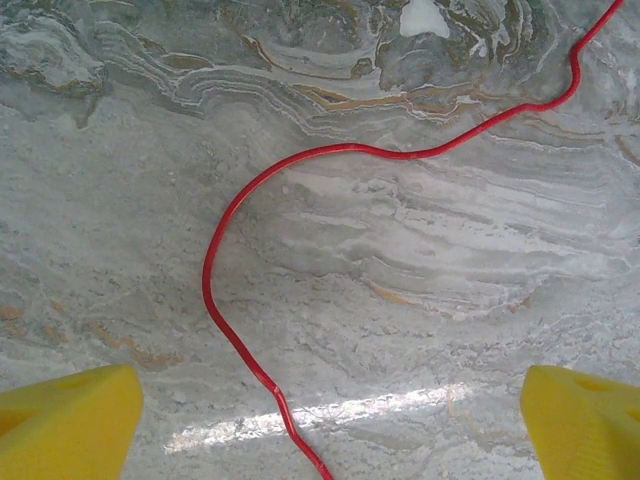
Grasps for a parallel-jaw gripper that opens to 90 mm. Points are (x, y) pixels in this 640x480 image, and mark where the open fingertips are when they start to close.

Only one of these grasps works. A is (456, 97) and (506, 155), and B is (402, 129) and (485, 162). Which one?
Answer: A

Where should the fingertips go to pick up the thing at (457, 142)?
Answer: [[476, 93], [498, 153]]

